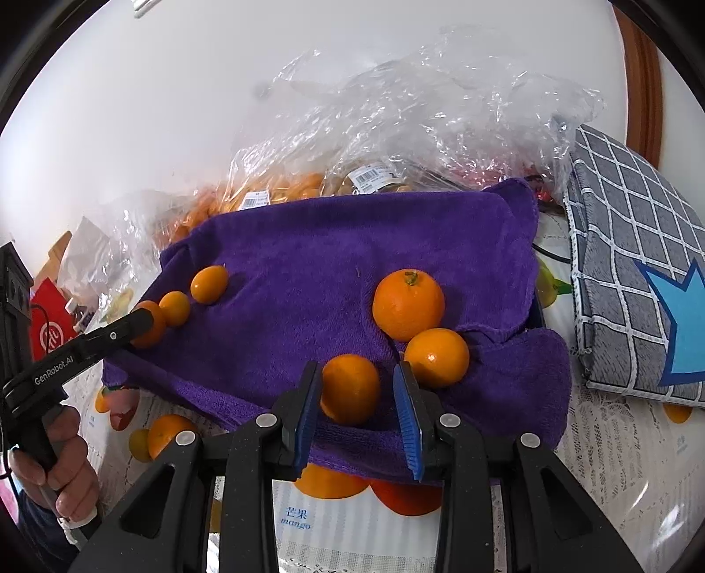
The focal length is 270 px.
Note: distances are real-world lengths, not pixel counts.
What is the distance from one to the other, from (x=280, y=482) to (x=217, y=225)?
28.9 centimetres

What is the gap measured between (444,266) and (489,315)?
2.57 inches

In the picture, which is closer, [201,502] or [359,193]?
[201,502]

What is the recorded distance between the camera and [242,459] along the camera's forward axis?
0.190 ft

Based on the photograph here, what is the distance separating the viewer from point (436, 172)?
25.0 centimetres

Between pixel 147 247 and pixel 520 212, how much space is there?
46.9 cm

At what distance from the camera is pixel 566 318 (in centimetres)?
14.8

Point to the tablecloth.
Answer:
(617, 463)

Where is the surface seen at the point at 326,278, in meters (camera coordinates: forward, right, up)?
(0.216, -0.026, 0.017)

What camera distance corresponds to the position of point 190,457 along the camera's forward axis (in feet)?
0.180

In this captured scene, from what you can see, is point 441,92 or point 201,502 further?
point 441,92

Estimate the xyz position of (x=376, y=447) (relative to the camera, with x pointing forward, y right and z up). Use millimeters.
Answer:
(95, 7, -58)

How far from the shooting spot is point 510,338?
129mm

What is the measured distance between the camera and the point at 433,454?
0.224 ft

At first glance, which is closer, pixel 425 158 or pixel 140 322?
pixel 140 322

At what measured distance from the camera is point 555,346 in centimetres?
10.2

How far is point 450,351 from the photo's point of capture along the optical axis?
0.122 m

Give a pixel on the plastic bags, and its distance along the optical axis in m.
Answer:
[419, 115], 0.254 m

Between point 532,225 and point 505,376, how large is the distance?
13.8cm
